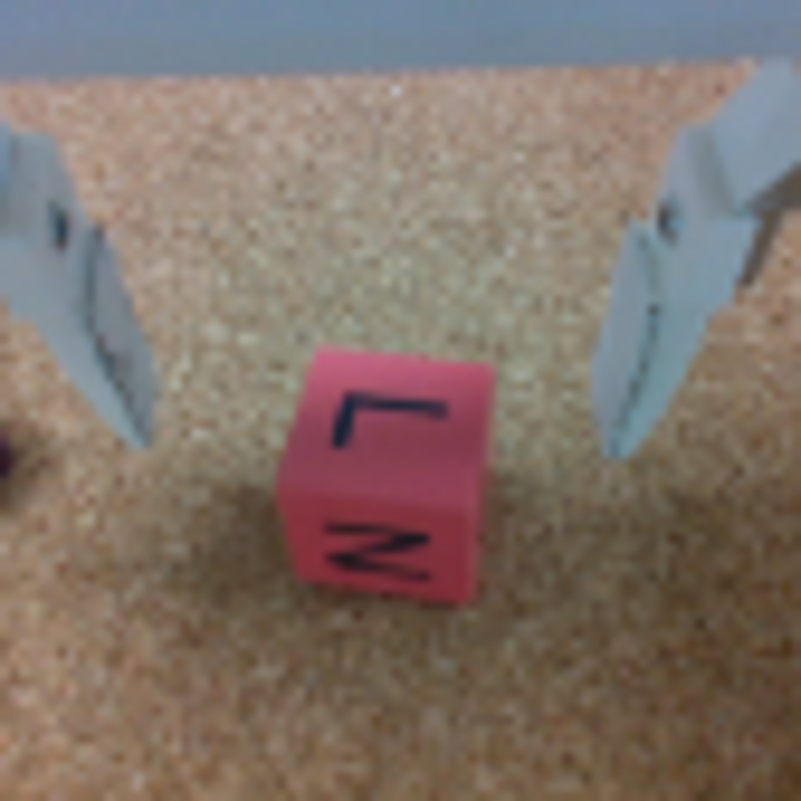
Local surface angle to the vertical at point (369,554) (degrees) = 2
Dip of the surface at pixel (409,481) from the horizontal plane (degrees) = 2
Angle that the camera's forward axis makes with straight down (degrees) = 40
